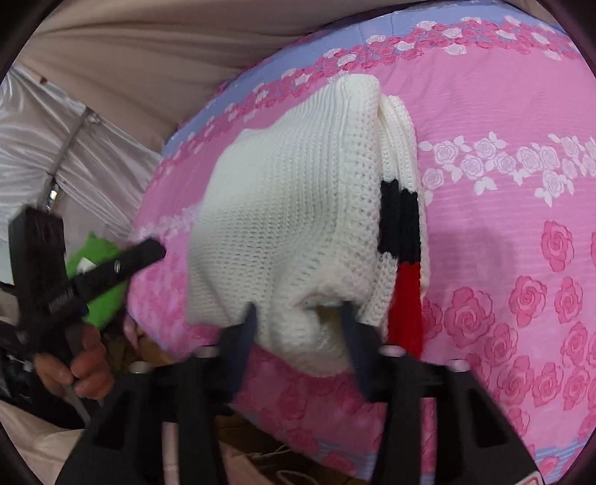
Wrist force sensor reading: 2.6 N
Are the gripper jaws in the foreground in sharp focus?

No, the gripper jaws in the foreground appear blurred.

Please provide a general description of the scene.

A folded white knitted garment with black and red bands lies on a pink, rose-patterned cloth. Dark gripper jaws are visible in the foreground, and a hand appears beside another dark device at the left. Beige and silvery fabrics are visible in the background.

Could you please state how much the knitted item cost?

The price of the knitted item cannot be determined from the photo.

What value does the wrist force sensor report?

The wrist force sensor reports 2.6 N.

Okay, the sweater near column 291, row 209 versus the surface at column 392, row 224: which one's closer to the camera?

The surface at column 392, row 224

